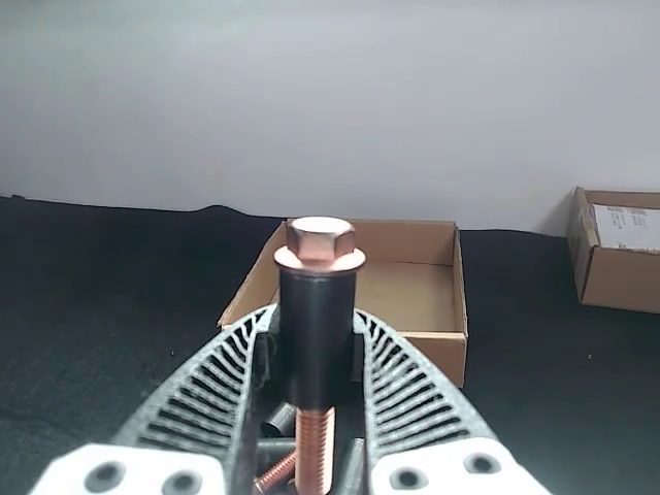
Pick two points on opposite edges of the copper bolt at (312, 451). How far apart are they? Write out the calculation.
Actual size ≈ 1.0 cm
Edge pixels: (297, 451), (332, 452)
Size in the image = √((332 − 297)² + (452 − 451)²) = 35 px
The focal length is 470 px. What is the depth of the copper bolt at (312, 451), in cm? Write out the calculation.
Distance from the camera = focal length × actual size / size in the image = 470 × 1.0 / 35 = 13.4 cm
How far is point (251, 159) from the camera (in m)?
0.51
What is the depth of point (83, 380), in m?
0.34
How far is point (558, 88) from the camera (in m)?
0.39
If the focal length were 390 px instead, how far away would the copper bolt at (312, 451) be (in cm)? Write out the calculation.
Distance from the camera = focal length × actual size / size in the image = 390 × 1.0 / 35 = 11.1 cm
